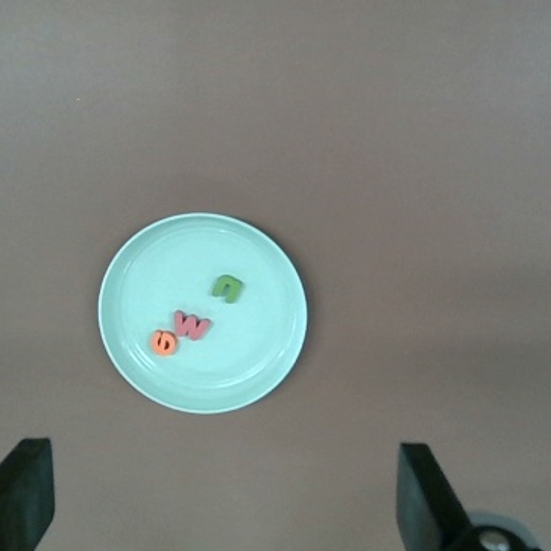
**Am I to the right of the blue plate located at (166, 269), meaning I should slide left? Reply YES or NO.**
YES.

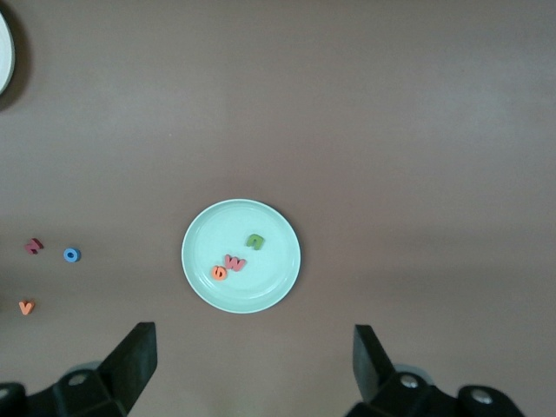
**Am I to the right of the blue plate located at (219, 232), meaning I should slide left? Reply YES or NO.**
YES.

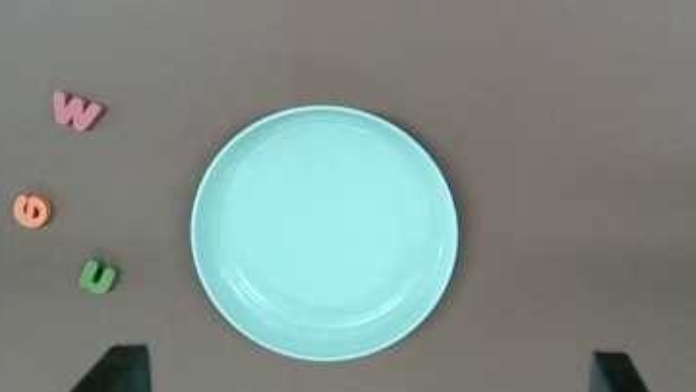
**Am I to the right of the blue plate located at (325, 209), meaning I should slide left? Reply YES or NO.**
YES.

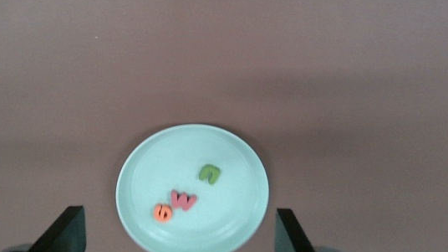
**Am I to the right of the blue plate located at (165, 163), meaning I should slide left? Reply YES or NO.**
YES.

